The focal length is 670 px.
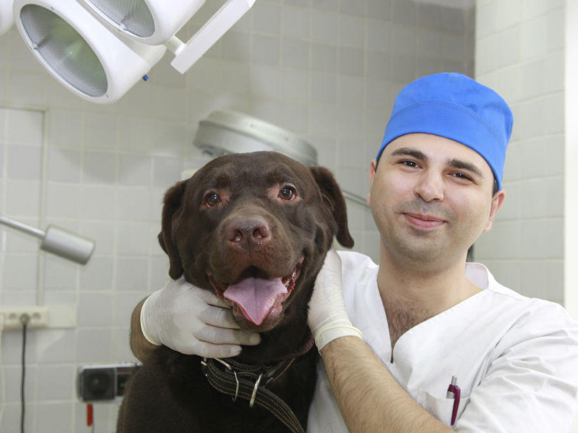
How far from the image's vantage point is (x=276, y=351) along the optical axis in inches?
53.3

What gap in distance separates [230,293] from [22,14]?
0.70 m

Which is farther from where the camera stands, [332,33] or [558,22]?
[332,33]

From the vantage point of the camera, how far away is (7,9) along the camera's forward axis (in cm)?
138

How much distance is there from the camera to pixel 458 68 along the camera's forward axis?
13.0ft

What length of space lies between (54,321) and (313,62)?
187 centimetres

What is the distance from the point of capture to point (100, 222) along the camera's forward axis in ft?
10.7

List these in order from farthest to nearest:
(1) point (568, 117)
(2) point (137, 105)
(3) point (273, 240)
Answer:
(2) point (137, 105)
(1) point (568, 117)
(3) point (273, 240)

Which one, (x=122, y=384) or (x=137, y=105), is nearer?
(x=122, y=384)

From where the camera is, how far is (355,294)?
1.57 m

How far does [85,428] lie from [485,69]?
2456mm

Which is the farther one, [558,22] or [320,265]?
[558,22]

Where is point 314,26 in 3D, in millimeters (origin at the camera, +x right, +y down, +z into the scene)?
(140, -1040, 3656)

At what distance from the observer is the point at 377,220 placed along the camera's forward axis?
1.54 meters

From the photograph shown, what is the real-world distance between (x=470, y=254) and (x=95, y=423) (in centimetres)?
192

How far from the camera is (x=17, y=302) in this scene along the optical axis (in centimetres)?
312

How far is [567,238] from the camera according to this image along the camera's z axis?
2.48 m

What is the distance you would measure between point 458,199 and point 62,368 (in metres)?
2.36

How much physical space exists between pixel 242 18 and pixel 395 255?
237 centimetres

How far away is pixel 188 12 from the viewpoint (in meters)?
1.29

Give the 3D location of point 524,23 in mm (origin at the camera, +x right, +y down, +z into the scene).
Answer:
(984, -807, 2745)

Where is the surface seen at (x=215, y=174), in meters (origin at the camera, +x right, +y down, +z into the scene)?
(-0.15, -0.08, 1.35)

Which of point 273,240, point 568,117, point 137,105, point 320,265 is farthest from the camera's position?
point 137,105
